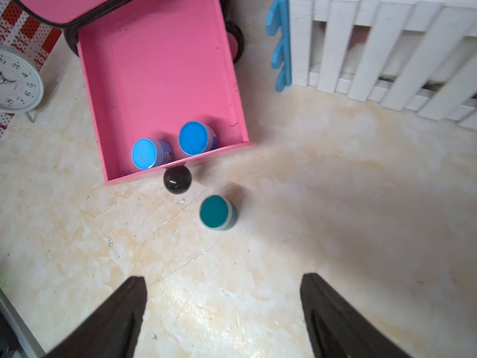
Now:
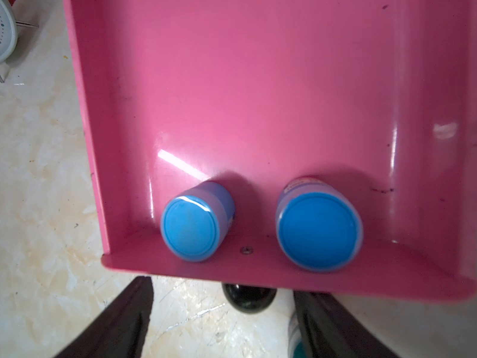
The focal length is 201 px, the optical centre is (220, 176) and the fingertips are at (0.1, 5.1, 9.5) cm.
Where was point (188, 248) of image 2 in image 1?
[143, 162]
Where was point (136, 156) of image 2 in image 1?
[120, 136]
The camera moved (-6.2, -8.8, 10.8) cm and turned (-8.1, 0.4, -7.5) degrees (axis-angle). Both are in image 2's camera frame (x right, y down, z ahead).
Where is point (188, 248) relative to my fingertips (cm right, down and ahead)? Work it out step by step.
In image 1: (143, 162)
Lens distortion: small
With the camera's turn undone = (143, 162) rotated by (8.1, -0.4, 7.5) degrees = (144, 123)
Parallax in y = 123 - 248 = -125 px
Pixels from centre = 123 - 176 = -53 px
Depth = (focal length * move down - pixels from centre * move ahead) / parallax = (201 * (-8.8) - (-53) * 10.8) / (-125) = (-1768.8 - (-572.4)) / (-125) = -1196.4 / (-125) = 9.6 cm
Right of the camera ≈ -1.5 cm
Down from the camera ≈ 3.2 cm
From the fingertips = (right, down, depth) - fingertips = (-1.5, 3.2, 9.6) - (0.1, 5.1, 9.5) = (-1.6, -1.9, 0.1) cm
Would closing now pinch that exact spot? maybe
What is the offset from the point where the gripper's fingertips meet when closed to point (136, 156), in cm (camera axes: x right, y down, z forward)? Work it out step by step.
In image 1: (120, 136)
Lens distortion: small
With the camera's turn undone = (120, 136) rotated by (8.1, -0.4, 7.5) degrees = (122, 92)
Parallax in y = 92 - 156 = -64 px
Pixels from centre = 92 - 176 = -84 px
Depth = (focal length * move down - pixels from centre * move ahead) / parallax = (201 * (-8.8) - (-84) * 10.8) / (-64) = (-1768.8 - (-907.2)) / (-64) = -861.6 / (-64) = 13.5 cm
Right of the camera = (x - centre x) * depth / focal length = (136 - 220) * 13.5 / 201 = -5.6 cm
Down from the camera = (y - centre y) * depth / focal length = (156 - 176) * 13.5 / 201 = -1.3 cm
From the fingertips = (right, down, depth) - fingertips = (-5.6, -1.3, 13.5) - (0.1, 5.1, 9.5) = (-5.7, -6.4, 4.0) cm
Would closing now pinch that exact spot? no
